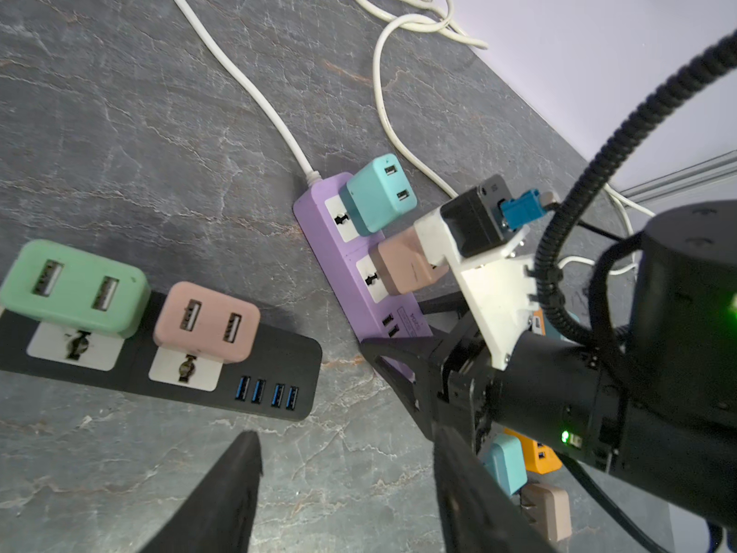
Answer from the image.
- After mirroring the image top-to-bottom, is the green plug at [73, 287] on the right or left side?
- left
- If you swept your gaze across the photo from one side edge to the other, which edge, right or left, should you start from to reach the pink plug at [207, 320] as late as possible?
- right
- If I poke the left side of the black power strip, as seen in the image, does it move closer to the beige plug at [405, 267]?
- yes
- When shrinking the frame from the right edge only, which survives the crop longest, the green plug at [73, 287] or the black power strip?
- the green plug
- After exchanging the positions of the teal plug at [380, 191] and the pink plug at [207, 320], would the camera see the pink plug at [207, 320] as the more distant of the two?
- yes
